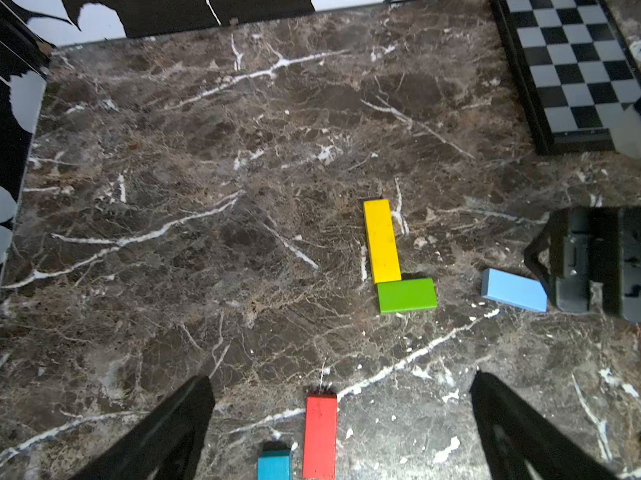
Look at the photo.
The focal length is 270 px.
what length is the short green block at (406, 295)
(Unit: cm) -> 6.0 centimeters
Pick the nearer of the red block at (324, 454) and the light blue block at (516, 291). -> The red block
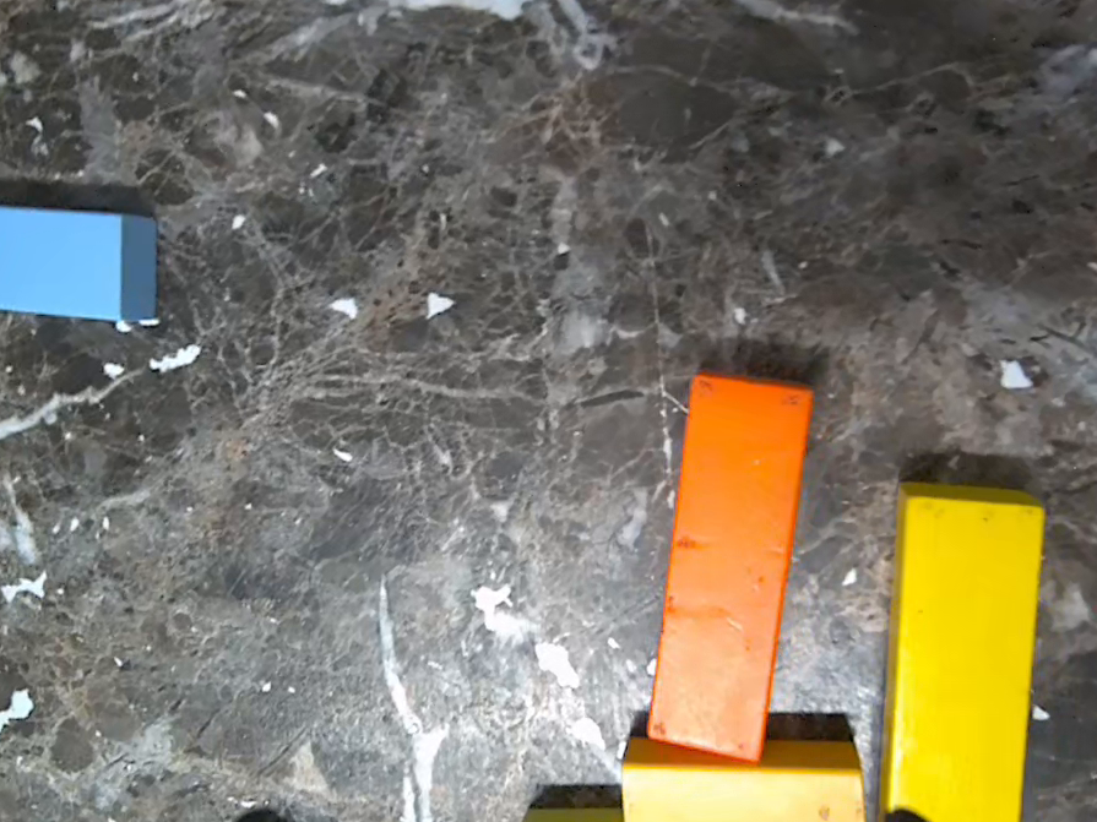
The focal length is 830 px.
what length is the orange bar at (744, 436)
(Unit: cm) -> 8.9 centimeters
